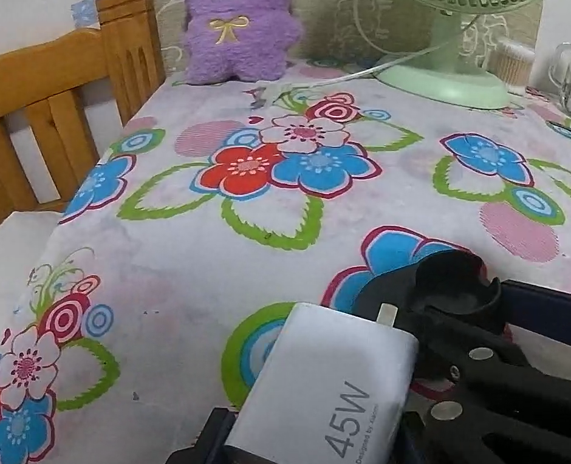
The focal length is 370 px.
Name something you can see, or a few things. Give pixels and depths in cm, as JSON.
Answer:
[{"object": "black round holder", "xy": [454, 285], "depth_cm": 13.9}, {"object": "floral tablecloth", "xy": [199, 273], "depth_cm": 17.7}]

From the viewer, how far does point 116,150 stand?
11.86 inches

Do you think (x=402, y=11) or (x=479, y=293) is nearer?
(x=479, y=293)

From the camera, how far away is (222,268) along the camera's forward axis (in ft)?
0.59

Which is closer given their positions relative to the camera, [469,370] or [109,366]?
[469,370]

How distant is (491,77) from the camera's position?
408 millimetres

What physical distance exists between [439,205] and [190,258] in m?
0.15

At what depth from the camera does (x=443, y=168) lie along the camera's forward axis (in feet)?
0.82

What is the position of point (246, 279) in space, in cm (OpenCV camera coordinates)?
(-1.8, 2.2, 17.3)

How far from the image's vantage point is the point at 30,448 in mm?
109

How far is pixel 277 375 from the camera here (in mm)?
104

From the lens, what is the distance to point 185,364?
13.9cm

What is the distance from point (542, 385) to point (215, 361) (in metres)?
0.12

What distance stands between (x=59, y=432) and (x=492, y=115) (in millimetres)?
444

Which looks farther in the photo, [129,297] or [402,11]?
[402,11]

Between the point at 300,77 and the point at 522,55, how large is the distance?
1.008ft

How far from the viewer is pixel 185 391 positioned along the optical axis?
130mm

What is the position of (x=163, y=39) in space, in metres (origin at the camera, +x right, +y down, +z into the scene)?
(-0.174, -0.285, 0.469)
